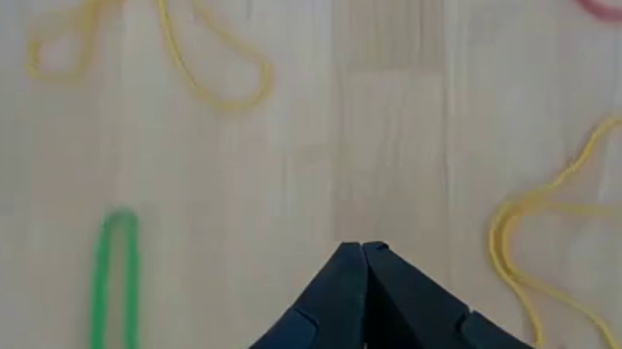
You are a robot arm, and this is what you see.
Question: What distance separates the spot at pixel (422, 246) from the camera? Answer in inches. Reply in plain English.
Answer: The distance between the lens and the spot at pixel (422, 246) is 8.3 inches.

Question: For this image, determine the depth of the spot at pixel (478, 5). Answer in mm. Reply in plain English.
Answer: Measured from the camera, the spot at pixel (478, 5) is 214 millimeters away.

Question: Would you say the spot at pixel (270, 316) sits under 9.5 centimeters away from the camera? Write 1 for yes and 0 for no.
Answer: 0

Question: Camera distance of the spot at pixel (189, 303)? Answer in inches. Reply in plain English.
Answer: From the lens, the spot at pixel (189, 303) is about 8.6 inches away.

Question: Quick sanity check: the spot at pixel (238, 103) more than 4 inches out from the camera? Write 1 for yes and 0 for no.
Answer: 1

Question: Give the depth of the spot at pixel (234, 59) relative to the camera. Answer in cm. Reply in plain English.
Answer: Relative to the camera, the spot at pixel (234, 59) sits at a depth of 22.3 centimeters.

